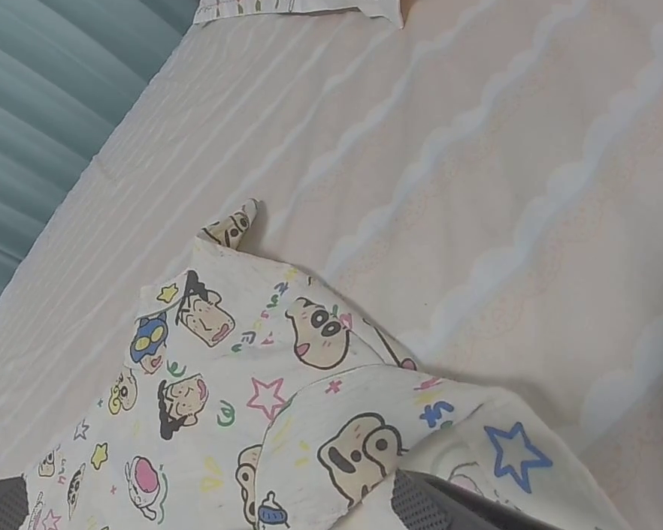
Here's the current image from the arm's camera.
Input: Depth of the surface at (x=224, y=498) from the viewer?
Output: 19.5 cm
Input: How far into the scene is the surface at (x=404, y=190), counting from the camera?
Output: 23.8 cm
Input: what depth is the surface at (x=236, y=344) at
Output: 23.2 cm
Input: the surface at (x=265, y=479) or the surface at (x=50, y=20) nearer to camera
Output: the surface at (x=265, y=479)
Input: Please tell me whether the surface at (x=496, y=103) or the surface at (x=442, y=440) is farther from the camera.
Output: the surface at (x=496, y=103)
